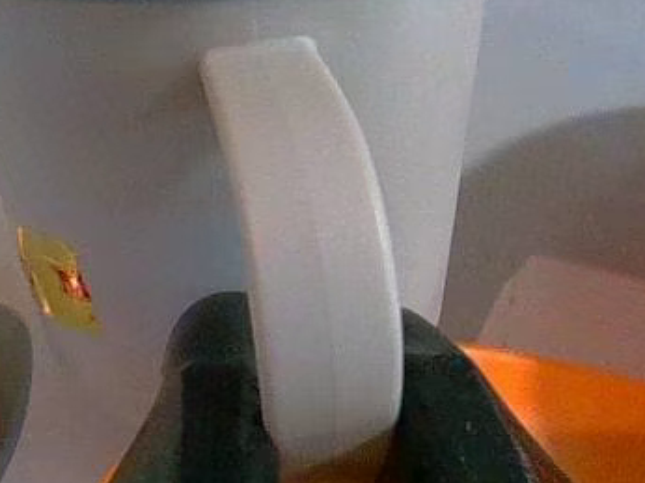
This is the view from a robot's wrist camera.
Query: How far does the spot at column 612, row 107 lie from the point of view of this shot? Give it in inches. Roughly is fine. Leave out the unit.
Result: 9
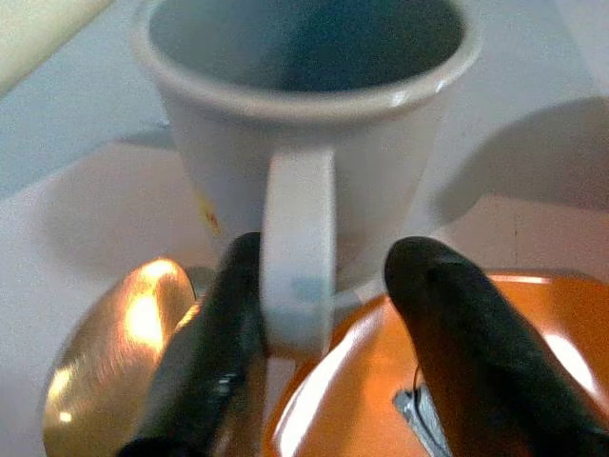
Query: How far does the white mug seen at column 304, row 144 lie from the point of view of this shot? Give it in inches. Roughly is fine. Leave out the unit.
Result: 3
